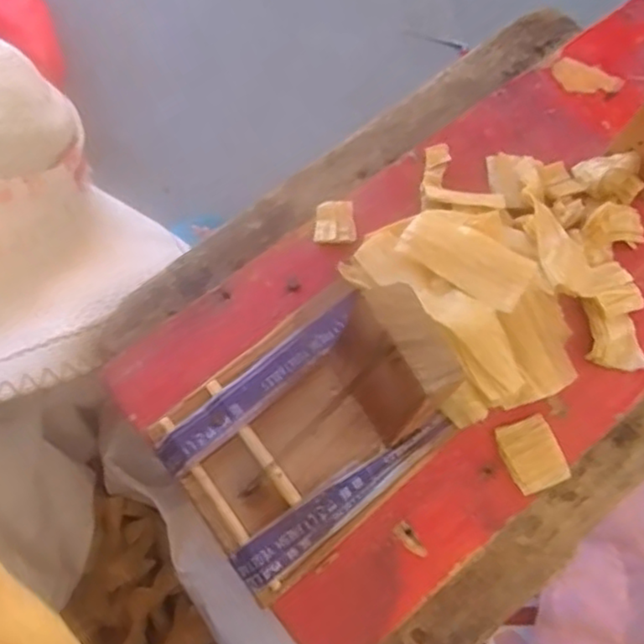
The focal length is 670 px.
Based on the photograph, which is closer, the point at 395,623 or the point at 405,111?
the point at 395,623

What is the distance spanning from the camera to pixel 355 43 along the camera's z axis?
3.210 ft

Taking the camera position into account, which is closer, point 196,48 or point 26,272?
point 26,272

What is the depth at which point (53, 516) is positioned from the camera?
1.299ft

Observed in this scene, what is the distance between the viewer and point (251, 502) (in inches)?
10.85

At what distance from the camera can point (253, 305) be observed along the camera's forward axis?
1.064ft

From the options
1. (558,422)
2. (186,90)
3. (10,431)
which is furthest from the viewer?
(186,90)

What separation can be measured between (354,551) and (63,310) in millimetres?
188

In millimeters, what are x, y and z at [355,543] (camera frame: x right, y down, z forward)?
(14, 94, 287)

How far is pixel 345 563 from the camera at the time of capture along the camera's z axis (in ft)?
0.935

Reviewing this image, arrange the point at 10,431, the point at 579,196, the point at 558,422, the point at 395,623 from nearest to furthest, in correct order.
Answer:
the point at 395,623
the point at 558,422
the point at 579,196
the point at 10,431

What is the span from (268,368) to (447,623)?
0.134m

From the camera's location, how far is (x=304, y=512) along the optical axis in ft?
0.881

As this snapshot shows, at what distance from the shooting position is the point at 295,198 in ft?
1.174

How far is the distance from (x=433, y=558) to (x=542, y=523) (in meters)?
0.055

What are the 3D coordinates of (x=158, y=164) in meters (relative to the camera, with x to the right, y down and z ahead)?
(-0.212, -0.204, 0.876)

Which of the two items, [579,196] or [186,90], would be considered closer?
[579,196]

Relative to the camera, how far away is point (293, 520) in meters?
0.267

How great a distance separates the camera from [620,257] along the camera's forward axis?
0.339 metres

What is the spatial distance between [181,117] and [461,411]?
73.1 cm

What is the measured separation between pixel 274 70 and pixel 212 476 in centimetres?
79.8

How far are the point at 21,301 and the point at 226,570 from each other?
177mm

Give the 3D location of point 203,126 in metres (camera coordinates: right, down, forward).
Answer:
(-0.160, -0.264, 0.909)
